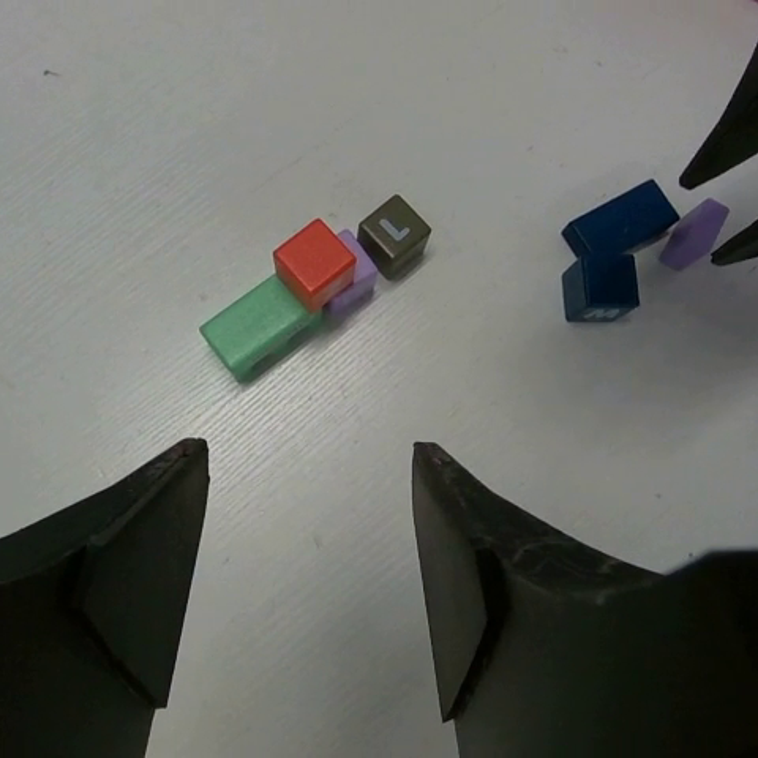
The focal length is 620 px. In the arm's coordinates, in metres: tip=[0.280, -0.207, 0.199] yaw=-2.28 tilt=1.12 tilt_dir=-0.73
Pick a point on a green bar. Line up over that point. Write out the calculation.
Green bar: pixel (258, 330)
Where the gripper would land: (305, 498)
Gap right in the picture ≈ -0.026 m
Gap up in the picture ≈ 0.084 m
Picture right, in the arm's axes = (cos(yaw), sin(yaw)) = (cos(-2.28), sin(-2.28)) = (-0.651, -0.759)
Picture up, in the arm's axes = (-sin(yaw), cos(yaw)) = (0.759, -0.651)
Move = gap right · picture right + gap up · picture up = -0.026 · (-0.651, -0.759) + 0.084 · (0.759, -0.651) = (0.081, -0.035) m
New position = tip + move = (0.280, -0.207) + (0.081, -0.035) = (0.361, -0.242) m
Distance to move = √(0.081² + (-0.035)²) = 0.088 m
Lined up already (within 0.02 m)? 0.088 ≥ 0.02, so no
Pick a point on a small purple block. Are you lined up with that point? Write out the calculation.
Small purple block: pixel (694, 237)
Where the gripper would land: (305, 498)
Gap right in the picture ≈ 0.211 m
Gap up in the picture ≈ 0.140 m
Picture right, in the arm's axes = (cos(yaw), sin(yaw)) = (cos(-2.28), sin(-2.28)) = (-0.651, -0.759)
Picture up, in the arm's axes = (-sin(yaw), cos(yaw)) = (0.759, -0.651)
Move = gap right · picture right + gap up · picture up = 0.211 · (-0.651, -0.759) + 0.140 · (0.759, -0.651) = (-0.031, -0.251) m
New position = tip + move = (0.280, -0.207) + (-0.031, -0.251) = (0.249, -0.458) m
Distance to move = √((-0.031)² + (-0.251)²) = 0.253 m
Lined up (within 0.02 m)? 0.253 ≥ 0.02, so no
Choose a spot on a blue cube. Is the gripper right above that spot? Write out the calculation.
Blue cube: pixel (599, 285)
Where the gripper would land: (305, 498)
Gap right in the picture ≈ 0.156 m
Gap up in the picture ≈ 0.111 m
Picture right, in the arm's axes = (cos(yaw), sin(yaw)) = (cos(-2.28), sin(-2.28)) = (-0.651, -0.759)
Picture up, in the arm's axes = (-sin(yaw), cos(yaw)) = (0.759, -0.651)
Move = gap right · picture right + gap up · picture up = 0.156 · (-0.651, -0.759) + 0.111 · (0.759, -0.651) = (-0.017, -0.191) m
New position = tip + move = (0.280, -0.207) + (-0.017, -0.191) = (0.263, -0.398) m
Distance to move = √((-0.017)² + (-0.191)²) = 0.192 m
Lined up (within 0.02 m)? 0.192 ≥ 0.02, so no
